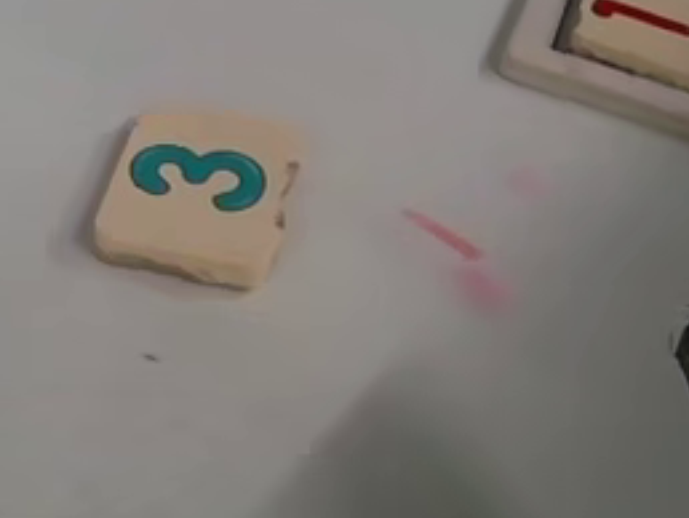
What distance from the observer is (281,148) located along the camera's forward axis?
172 millimetres

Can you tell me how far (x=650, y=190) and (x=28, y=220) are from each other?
4.18 inches

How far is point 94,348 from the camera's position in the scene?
0.455 feet

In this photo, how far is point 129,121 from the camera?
0.174m

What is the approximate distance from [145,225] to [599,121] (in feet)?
0.304

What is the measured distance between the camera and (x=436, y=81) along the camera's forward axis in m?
0.200

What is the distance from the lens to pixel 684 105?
207 mm

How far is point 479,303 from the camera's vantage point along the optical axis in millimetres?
160

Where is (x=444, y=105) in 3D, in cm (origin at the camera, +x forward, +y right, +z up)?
(19.5, 1.8, 2.8)

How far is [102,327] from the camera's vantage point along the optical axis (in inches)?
5.57

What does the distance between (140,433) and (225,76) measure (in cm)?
7.9

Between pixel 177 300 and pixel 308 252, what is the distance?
0.023 m

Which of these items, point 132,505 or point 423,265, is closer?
point 132,505

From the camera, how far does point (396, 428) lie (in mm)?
140

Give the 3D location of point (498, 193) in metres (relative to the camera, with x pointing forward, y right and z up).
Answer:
(0.179, 0.025, 0.011)

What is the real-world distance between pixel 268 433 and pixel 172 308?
24 millimetres

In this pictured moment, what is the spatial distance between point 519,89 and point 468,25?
0.022 meters

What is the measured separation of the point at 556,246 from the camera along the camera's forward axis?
0.173 m

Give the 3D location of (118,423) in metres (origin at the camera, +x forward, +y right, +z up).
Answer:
(0.131, -0.028, -0.021)
